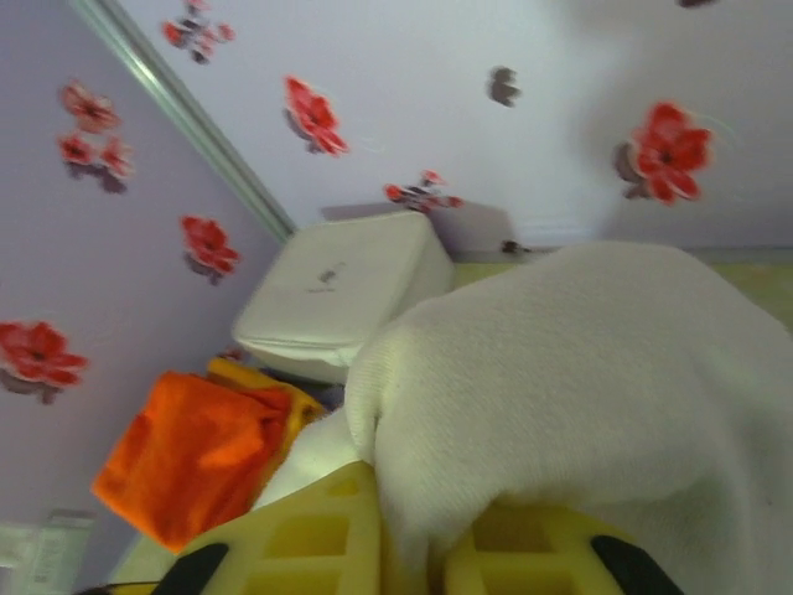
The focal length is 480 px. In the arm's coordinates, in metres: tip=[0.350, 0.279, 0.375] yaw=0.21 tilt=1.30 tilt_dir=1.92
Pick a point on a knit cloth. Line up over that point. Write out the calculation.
Knit cloth: at (594, 373)
Spot straight below the gripper: (409, 487)
Error right in the image ≈ 0.039 m
Error up in the image ≈ 0.006 m
Image right, in the arm's axes = (cos(yaw), sin(yaw)) = (cos(0.21), sin(0.21)) = (0.978, 0.208)
Image up, in the arm's axes = (-sin(yaw), cos(yaw)) = (-0.208, 0.978)
Move = error right × image right + error up × image up = 0.039 × (0.978, 0.208) + 0.006 × (-0.208, 0.978) = (0.037, 0.014) m
Target = tip + move = (0.350, 0.279) + (0.037, 0.014) = (0.387, 0.293) m
Distance to move = √(0.037² + 0.014²) = 0.040 m
Lined up before moving (within 0.02 m)? 0.040 ≥ 0.02, so no
